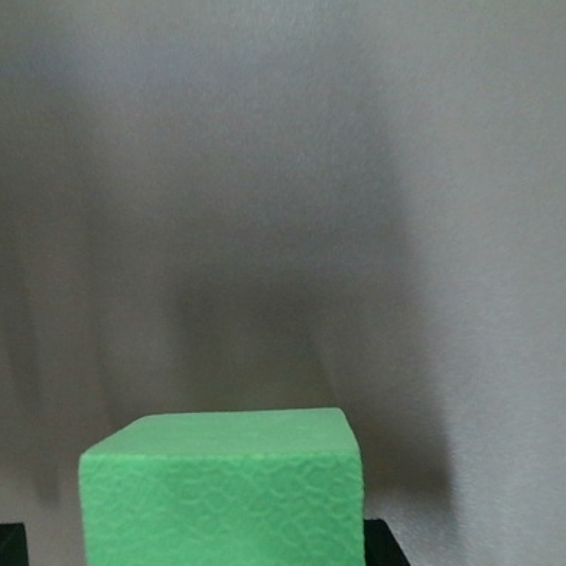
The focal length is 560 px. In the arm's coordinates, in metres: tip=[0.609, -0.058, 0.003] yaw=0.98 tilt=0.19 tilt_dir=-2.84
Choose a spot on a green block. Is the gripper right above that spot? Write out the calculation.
Green block: at (224, 549)
Going straight down, the gripper lands at: (193, 532)
Error right in the image ≈ 0.017 m
Error up in the image ≈ 0.016 m, after correcting for the viewing angle (in raw pixels, the point is below the landing spot)
Image right, in the arm's axes = (cos(yaw), sin(yaw)) = (cos(0.98), sin(0.98)) = (0.557, 0.830)
Image up, in the arm's axes = (-sin(yaw), cos(yaw)) = (-0.830, 0.557)
Move = error right · image right + error up · image up = 0.017 · (0.557, 0.830) + 0.016 · (-0.830, 0.557) = (-0.004, 0.023) m
Target = tip + move = (0.609, -0.058) + (-0.004, 0.023) = (0.605, -0.035) m
Length of the move = √((-0.004)² + 0.023²) = 0.023 m
Lined up (within 0.02 m)? 0.023 ≥ 0.02, so no
